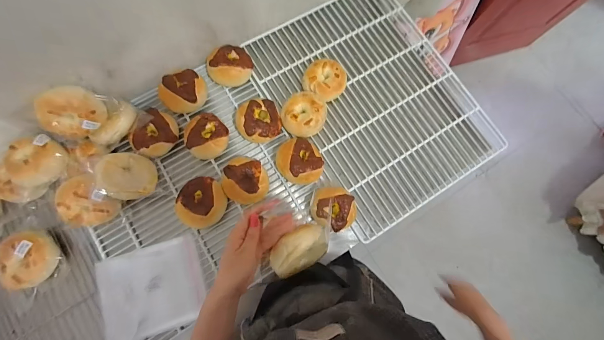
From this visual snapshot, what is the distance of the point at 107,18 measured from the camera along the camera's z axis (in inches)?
20.31

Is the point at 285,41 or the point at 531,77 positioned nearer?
the point at 285,41

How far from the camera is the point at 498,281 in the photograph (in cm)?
141.1

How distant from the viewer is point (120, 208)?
60.9cm

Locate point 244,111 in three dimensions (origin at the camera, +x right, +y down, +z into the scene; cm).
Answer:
(-13.3, -13.6, 65.1)

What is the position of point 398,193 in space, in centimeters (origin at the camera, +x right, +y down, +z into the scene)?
(23.9, 5.7, 69.3)

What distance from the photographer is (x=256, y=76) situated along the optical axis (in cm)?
72.0

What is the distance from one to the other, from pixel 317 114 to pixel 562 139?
162.8 centimetres

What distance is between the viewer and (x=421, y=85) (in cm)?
75.4

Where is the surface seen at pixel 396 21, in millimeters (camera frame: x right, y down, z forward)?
(269, -421, 795)

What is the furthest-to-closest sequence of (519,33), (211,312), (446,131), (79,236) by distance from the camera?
(519,33) → (446,131) → (79,236) → (211,312)

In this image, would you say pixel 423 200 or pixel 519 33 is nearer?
pixel 423 200

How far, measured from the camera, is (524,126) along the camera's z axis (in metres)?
1.668

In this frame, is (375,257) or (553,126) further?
(553,126)

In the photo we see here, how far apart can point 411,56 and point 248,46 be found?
0.443m

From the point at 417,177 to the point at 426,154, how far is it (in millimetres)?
67

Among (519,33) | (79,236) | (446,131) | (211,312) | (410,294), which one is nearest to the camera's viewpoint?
(211,312)

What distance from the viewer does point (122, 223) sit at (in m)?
0.615

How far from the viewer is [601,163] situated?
1.427 meters

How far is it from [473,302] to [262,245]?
1.263 ft

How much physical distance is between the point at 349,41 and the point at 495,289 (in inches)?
56.04

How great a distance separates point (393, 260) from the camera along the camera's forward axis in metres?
1.375

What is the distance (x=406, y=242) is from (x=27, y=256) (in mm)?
1372
